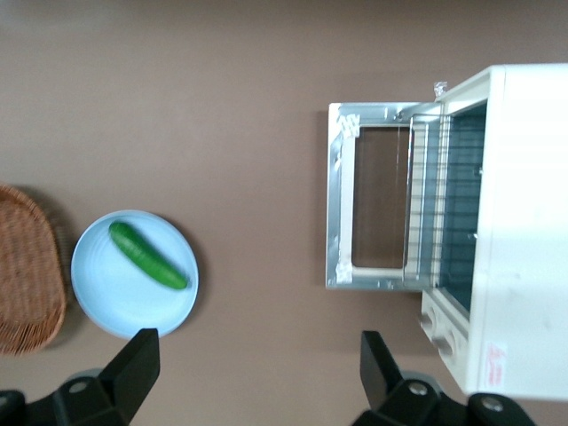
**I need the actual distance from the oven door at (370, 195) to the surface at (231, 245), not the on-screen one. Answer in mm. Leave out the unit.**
251

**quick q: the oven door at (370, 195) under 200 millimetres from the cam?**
no

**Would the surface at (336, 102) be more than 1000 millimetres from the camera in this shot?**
no

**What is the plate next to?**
The plate is next to the brown wicker basket.

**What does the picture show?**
A tabletop with a white toaster oven, a cucumber on a light blue plate and a brown wicker basket, with black gripper jaws at the bottom edge.

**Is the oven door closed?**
No, it's open.

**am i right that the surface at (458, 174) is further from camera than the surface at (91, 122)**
no

